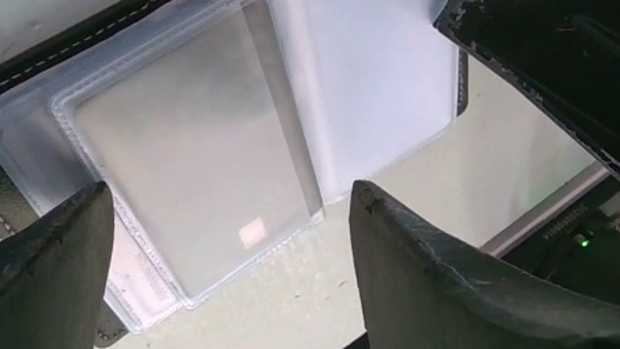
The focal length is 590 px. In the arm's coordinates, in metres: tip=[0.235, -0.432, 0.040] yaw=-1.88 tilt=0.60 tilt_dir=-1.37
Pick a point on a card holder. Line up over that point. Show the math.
Card holder: at (259, 82)
Where the gripper would land: (195, 153)
Offset right in the image ≈ 0.021 m
Offset up in the image ≈ 0.016 m
Image right, in the arm's axes = (cos(yaw), sin(yaw)) = (cos(-1.88), sin(-1.88)) = (-0.304, -0.953)
Image up, in the arm's axes = (-sin(yaw), cos(yaw)) = (0.953, -0.304)
Move = offset right × image right + offset up × image up = 0.021 × (-0.304, -0.953) + 0.016 × (0.953, -0.304) = (0.009, -0.025) m
Goal = tip + move = (0.235, -0.432) + (0.009, -0.025) = (0.244, -0.457) m
Length of the move = √(0.009² + (-0.025)²) = 0.027 m
Lined up already (within 0.02 m)? 0.027 ≥ 0.02, so no
